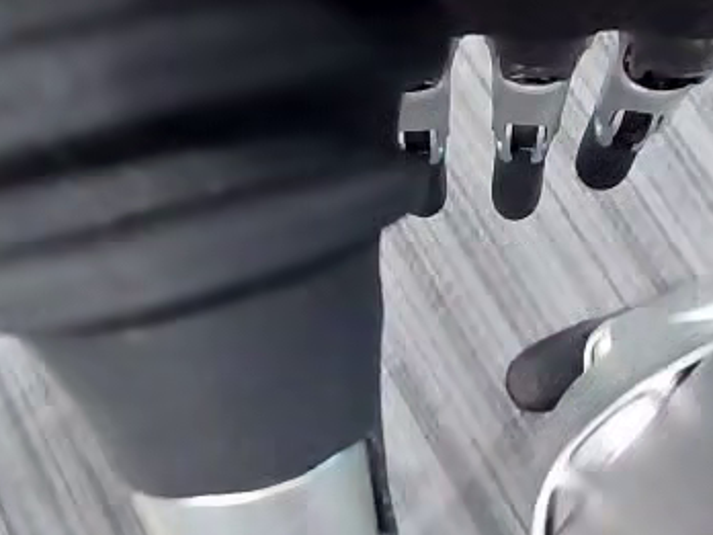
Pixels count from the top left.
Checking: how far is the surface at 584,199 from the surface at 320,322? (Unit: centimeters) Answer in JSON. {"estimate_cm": 59.1}
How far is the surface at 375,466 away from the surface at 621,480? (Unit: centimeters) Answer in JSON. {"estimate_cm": 4.4}
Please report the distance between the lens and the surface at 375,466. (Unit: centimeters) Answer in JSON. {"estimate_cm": 7.5}
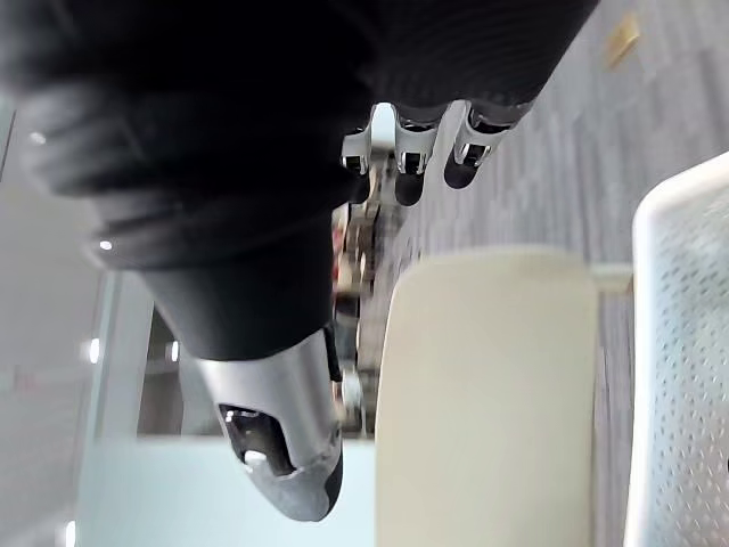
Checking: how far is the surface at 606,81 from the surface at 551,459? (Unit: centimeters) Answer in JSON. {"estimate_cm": 120.8}
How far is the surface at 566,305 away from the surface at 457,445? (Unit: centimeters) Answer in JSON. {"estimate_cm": 17.6}
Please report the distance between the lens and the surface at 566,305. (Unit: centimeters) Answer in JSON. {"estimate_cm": 32.4}
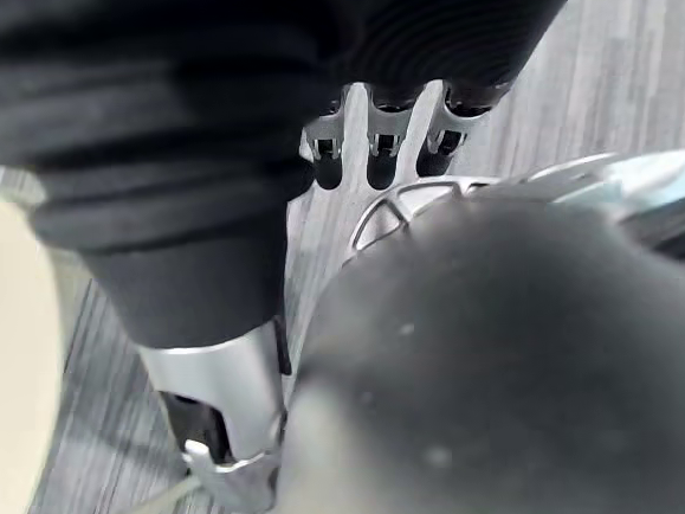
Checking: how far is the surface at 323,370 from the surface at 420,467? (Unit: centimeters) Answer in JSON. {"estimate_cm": 3.0}
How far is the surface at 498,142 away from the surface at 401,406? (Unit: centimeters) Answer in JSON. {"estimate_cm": 67.4}
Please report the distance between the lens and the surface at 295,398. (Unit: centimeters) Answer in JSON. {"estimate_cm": 8.7}
